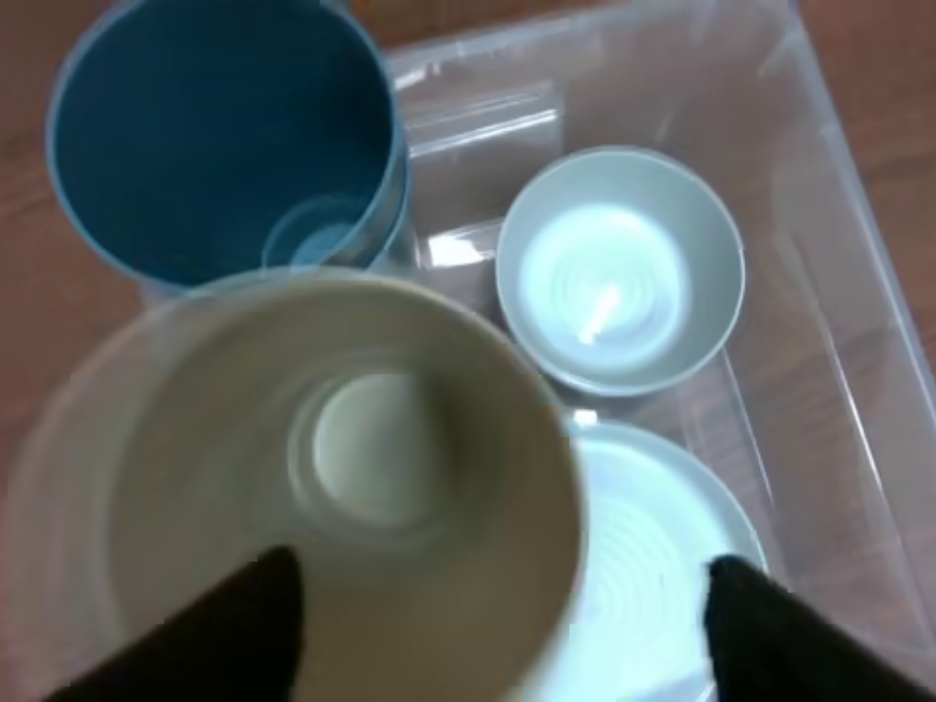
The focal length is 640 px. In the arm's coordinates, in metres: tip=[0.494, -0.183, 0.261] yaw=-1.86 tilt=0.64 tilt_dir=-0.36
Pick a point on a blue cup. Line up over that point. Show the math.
Blue cup: pixel (227, 145)
Where the gripper would land: (482, 499)
Offset right in the image ≈ -0.093 m
Offset up in the image ≈ 0.127 m
Image right, in the arm's axes = (cos(yaw), sin(yaw)) = (cos(-1.86), sin(-1.86)) = (-0.285, -0.958)
Image up, in the arm's axes = (-sin(yaw), cos(yaw)) = (0.958, -0.285)
Move = offset right * image right + offset up * image up = -0.093 * (-0.285, -0.958) + 0.127 * (0.958, -0.285) = (0.148, 0.053) m
New position = tip + move = (0.494, -0.183) + (0.148, 0.053) = (0.642, -0.130) m
Length of the move = sqrt(0.148^2 + 0.053^2) = 0.157 m
Lined up before the move (within 0.02 m)? 0.157 >= 0.02, so no
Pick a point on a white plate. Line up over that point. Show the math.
White plate: pixel (675, 537)
Where the gripper would land: (482, 499)
Offset right in the image ≈ 0.103 m
Offset up in the image ≈ -0.019 m
Image right, in the arm's axes = (cos(yaw), sin(yaw)) = (cos(-1.86), sin(-1.86)) = (-0.285, -0.958)
Image up, in the arm's axes = (-sin(yaw), cos(yaw)) = (0.958, -0.285)
Move = offset right * image right + offset up * image up = 0.103 * (-0.285, -0.958) + (-0.019) * (0.958, -0.285) = (-0.048, -0.093) m
New position = tip + move = (0.494, -0.183) + (-0.048, -0.093) = (0.446, -0.276) m
Length of the move = sqrt((-0.048)^2 + (-0.093)^2) = 0.105 m
Lined up before the move (within 0.02 m)? 0.105 >= 0.02, so no
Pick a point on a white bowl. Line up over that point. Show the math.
White bowl: pixel (621, 272)
Where the gripper would land: (482, 499)
Offset right in the image ≈ 0.073 m
Offset up in the image ≈ 0.123 m
Image right, in the arm's axes = (cos(yaw), sin(yaw)) = (cos(-1.86), sin(-1.86)) = (-0.285, -0.958)
Image up, in the arm's axes = (-sin(yaw), cos(yaw)) = (0.958, -0.285)
Move = offset right * image right + offset up * image up = 0.073 * (-0.285, -0.958) + 0.123 * (0.958, -0.285) = (0.097, -0.105) m
New position = tip + move = (0.494, -0.183) + (0.097, -0.105) = (0.591, -0.288) m
Length of the move = sqrt(0.097^2 + (-0.105)^2) = 0.143 m
Lined up before the move (within 0.02 m)? 0.143 >= 0.02, so no
